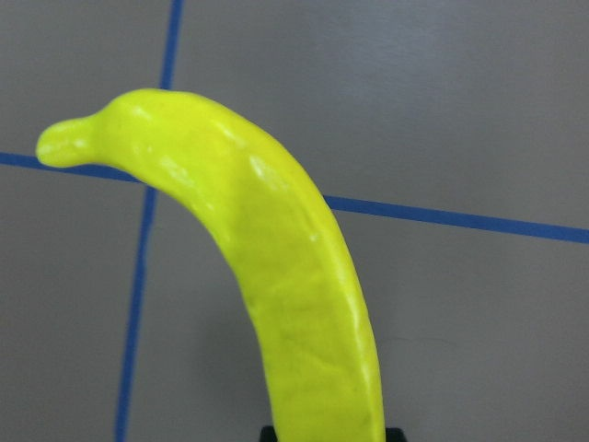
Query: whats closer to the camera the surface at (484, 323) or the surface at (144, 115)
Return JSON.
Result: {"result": "surface at (144, 115)"}
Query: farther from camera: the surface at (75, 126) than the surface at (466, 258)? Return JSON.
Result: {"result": false}
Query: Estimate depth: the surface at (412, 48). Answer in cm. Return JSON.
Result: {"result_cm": 33.2}
